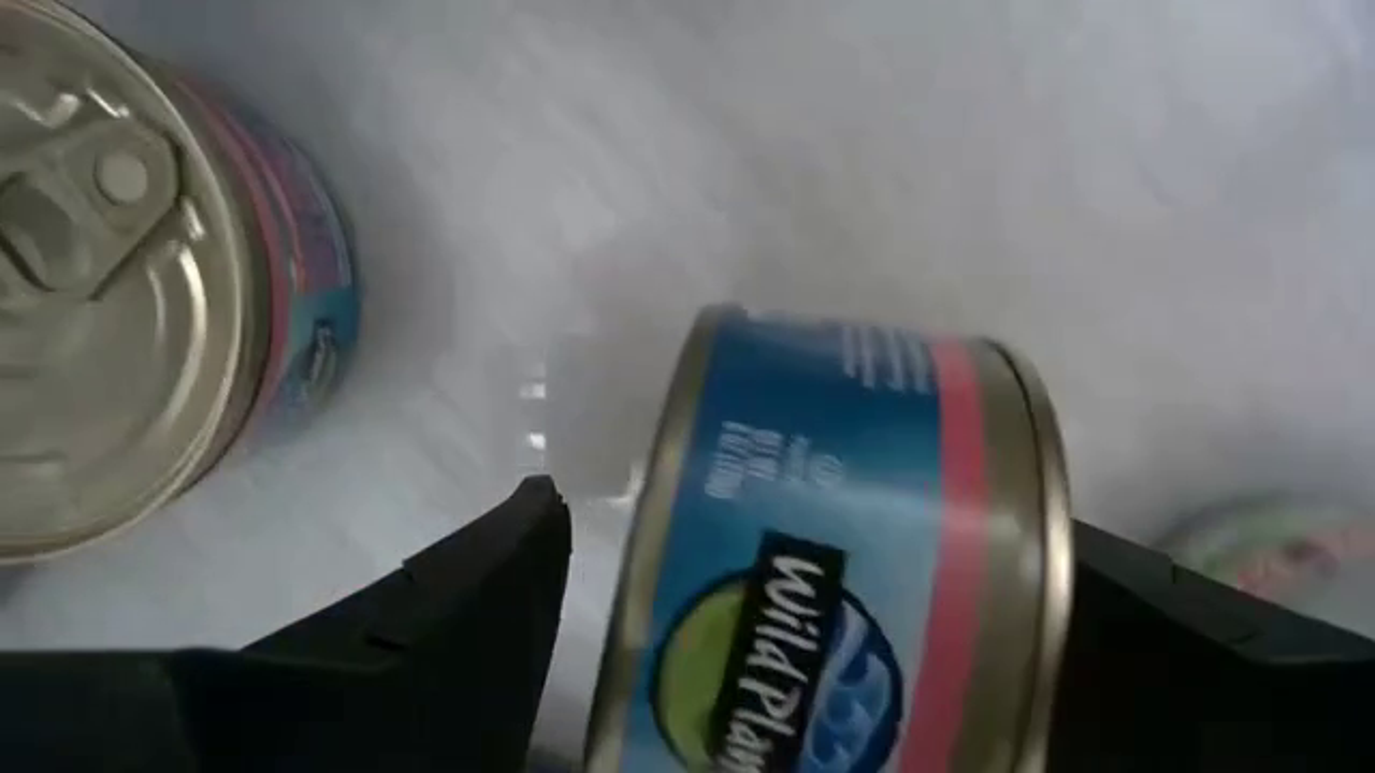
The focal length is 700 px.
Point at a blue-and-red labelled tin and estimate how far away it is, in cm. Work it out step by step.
Position in the image: (288, 205)
Edges: (241, 105), (315, 409)
Apparent size = sqrt((315 - 241)**2 + (409 - 105)**2) = 313 px
True size ~ 5.7 cm
Distance from the camera = focal length * true size / apparent size = 700 * 5.7 / 313 = 12.7 cm
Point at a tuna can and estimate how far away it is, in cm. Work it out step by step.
Position in the image: (843, 613)
Edges: (632, 535), (1069, 593)
Apparent size = sqrt((1069 - 632)**2 + (593 - 535)**2) = 441 px
True size ~ 4.5 cm
Distance from the camera = focal length * true size / apparent size = 700 * 4.5 / 441 = 7.1 cm
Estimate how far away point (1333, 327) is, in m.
0.150
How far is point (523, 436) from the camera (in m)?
0.150
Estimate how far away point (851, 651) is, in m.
0.069
